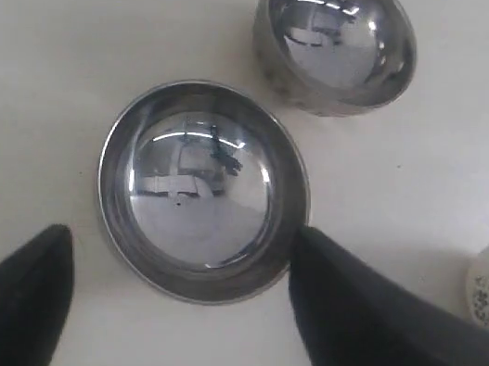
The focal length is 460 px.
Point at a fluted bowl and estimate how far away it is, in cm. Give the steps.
Position in the image: (334, 36)
Edge pixels: (253, 36), (414, 36)
Size in pixels = 414 − 253 = 161 px
Physical size ≈ 13.3 cm
Distance from the camera = focal length × physical size ÷ size in pixels = 460 × 13.3 ÷ 161 = 38.0 cm
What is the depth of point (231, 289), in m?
0.27
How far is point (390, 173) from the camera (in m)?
0.40
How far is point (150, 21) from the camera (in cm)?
37.7
